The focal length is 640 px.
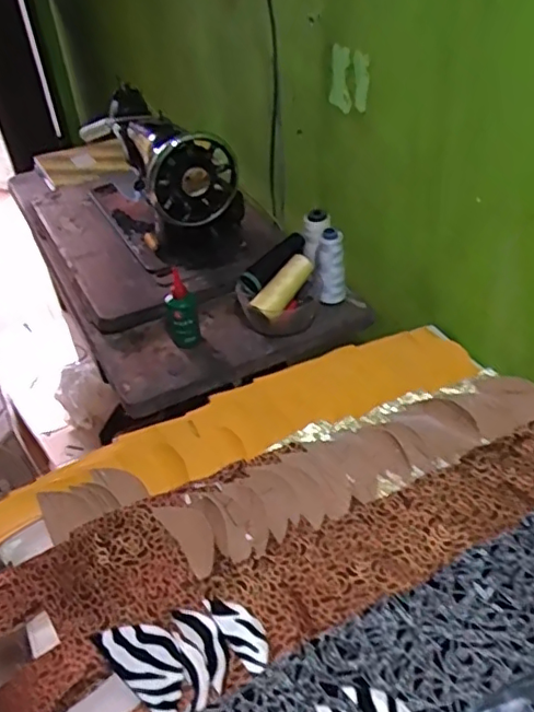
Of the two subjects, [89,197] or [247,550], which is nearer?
[247,550]

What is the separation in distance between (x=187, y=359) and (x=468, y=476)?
1.358 feet

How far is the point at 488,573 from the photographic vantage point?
0.593m

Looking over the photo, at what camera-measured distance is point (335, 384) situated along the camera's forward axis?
2.673 feet

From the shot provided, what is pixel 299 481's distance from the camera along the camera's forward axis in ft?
2.307

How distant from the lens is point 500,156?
724 millimetres

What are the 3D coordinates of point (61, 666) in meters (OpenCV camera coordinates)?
(-0.183, 0.277, 0.568)

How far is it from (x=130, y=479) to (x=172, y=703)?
25.2cm

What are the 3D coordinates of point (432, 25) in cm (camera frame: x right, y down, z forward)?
(18.6, -37.1, 73.2)

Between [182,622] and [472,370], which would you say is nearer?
[182,622]

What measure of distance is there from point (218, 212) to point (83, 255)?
0.279m

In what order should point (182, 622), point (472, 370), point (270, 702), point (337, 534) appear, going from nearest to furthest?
point (270, 702)
point (182, 622)
point (337, 534)
point (472, 370)

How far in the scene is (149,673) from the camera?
559 millimetres

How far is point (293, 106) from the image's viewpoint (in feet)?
3.492

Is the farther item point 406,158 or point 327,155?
point 327,155

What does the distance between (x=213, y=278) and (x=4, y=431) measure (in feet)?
2.041

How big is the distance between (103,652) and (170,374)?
1.245ft

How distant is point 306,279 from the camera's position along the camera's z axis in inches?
37.53

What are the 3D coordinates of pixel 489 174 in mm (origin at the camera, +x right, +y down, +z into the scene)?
(254, -207, 744)

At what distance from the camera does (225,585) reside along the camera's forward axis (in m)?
0.616

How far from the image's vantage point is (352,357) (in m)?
0.831

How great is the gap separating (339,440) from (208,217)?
1.487ft

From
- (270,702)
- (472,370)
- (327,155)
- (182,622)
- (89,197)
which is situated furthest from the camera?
(89,197)
